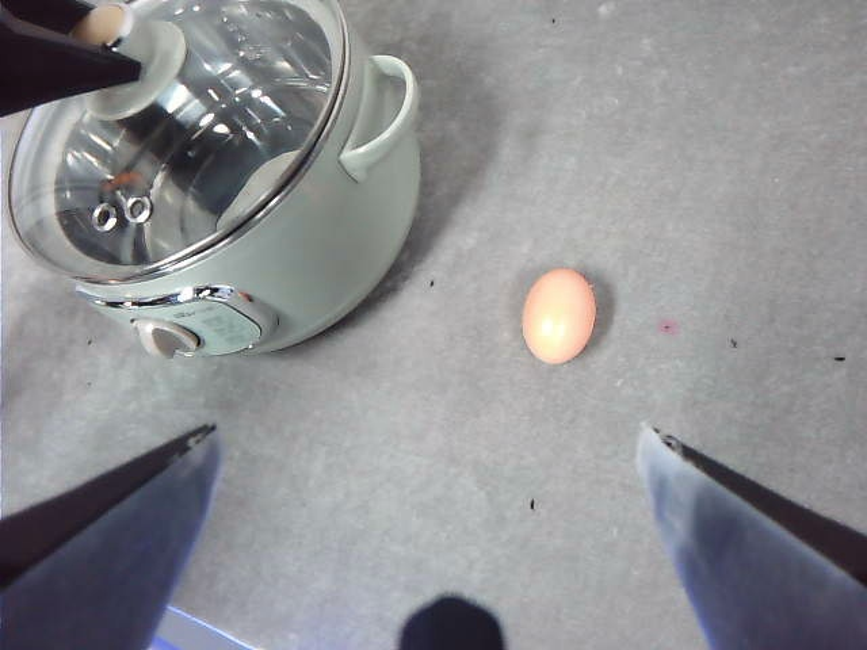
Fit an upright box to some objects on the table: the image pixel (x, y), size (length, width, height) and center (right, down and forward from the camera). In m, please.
brown egg: [560, 309]; [0.055, 0.040, 0.036]; [0.078, -0.002, 0.369] m

